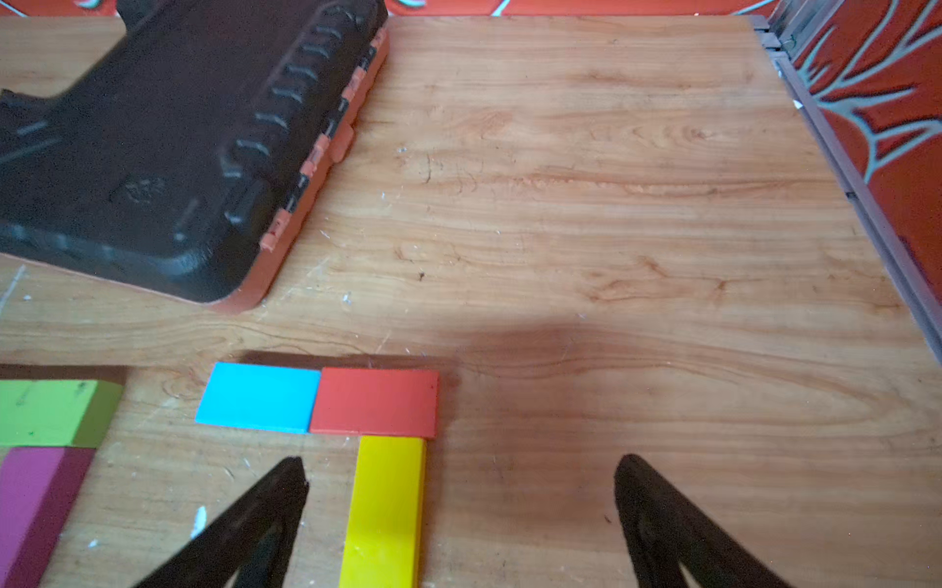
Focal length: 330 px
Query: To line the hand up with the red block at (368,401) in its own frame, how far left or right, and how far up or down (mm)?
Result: The sideways and vertical offset from the gripper's axis to the red block at (368,401) is 48 millimetres to the left and 34 millimetres down.
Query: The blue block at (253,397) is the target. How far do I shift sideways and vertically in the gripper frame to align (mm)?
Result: Aligning the claw with the blue block at (253,397) in the gripper's frame takes 107 millimetres to the left and 33 millimetres down.
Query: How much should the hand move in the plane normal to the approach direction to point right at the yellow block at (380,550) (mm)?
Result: In the gripper frame, pointing the fingers straight at the yellow block at (380,550) calls for a shift of 35 millimetres to the left and 68 millimetres down.
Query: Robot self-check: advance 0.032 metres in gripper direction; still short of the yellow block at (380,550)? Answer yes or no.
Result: no
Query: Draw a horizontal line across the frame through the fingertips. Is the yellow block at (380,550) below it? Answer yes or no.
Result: Yes.
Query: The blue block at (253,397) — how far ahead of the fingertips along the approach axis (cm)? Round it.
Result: Approximately 6 centimetres.
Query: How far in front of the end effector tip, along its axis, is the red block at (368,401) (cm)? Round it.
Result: 6 centimetres.
